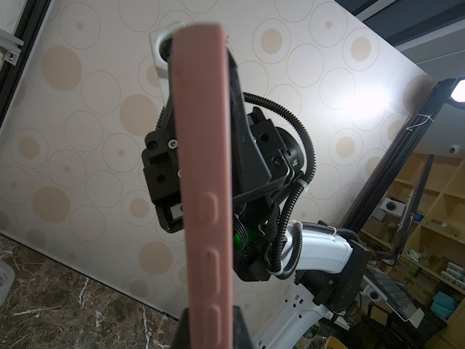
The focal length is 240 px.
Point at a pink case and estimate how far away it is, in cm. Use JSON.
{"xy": [198, 69], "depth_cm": 4.9}
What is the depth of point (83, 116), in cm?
66.1
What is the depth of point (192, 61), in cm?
4.9
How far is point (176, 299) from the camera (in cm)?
77.8
